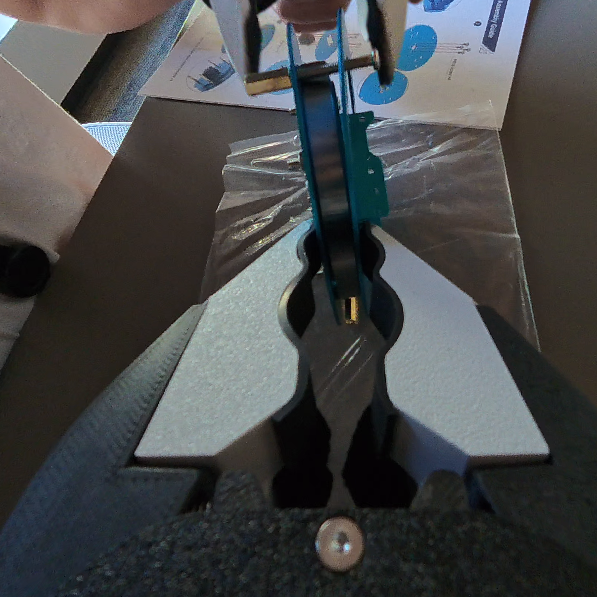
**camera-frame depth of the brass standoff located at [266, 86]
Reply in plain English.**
The brass standoff located at [266, 86] sits about 0.136 meters away.

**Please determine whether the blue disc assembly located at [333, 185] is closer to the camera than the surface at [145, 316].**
yes

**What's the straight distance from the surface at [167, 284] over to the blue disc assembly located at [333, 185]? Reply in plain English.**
They're about 0.160 meters apart.

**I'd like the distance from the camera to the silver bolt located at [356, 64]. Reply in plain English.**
It's roughly 0.117 meters from the lens.

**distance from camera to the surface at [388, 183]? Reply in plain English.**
The camera is 0.231 meters from the surface at [388, 183].

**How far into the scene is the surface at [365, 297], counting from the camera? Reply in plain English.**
About 0.148 meters.

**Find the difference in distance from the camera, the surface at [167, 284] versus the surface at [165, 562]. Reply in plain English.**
0.196 meters behind.

